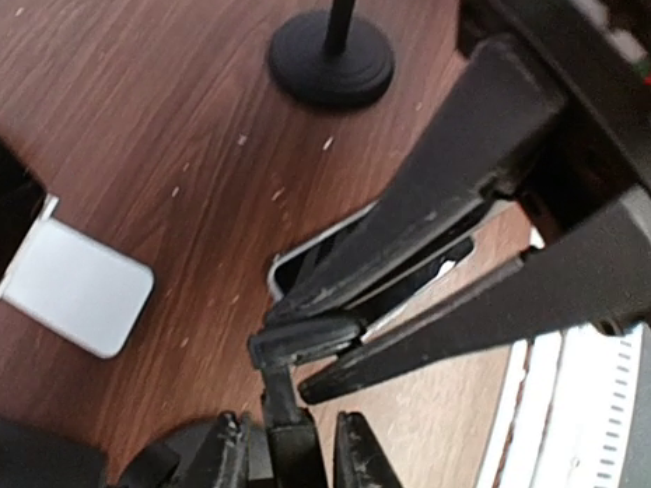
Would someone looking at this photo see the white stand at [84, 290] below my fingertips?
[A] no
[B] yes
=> [A] no
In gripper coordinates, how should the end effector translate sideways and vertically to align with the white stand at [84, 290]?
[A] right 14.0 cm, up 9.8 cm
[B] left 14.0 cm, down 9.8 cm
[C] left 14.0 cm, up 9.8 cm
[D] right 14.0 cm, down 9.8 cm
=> [B] left 14.0 cm, down 9.8 cm
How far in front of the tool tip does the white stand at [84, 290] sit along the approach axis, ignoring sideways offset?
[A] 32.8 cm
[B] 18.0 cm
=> [B] 18.0 cm
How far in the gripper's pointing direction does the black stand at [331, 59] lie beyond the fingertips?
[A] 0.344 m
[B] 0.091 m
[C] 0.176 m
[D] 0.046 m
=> [A] 0.344 m
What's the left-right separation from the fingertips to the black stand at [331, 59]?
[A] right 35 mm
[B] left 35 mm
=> [A] right 35 mm
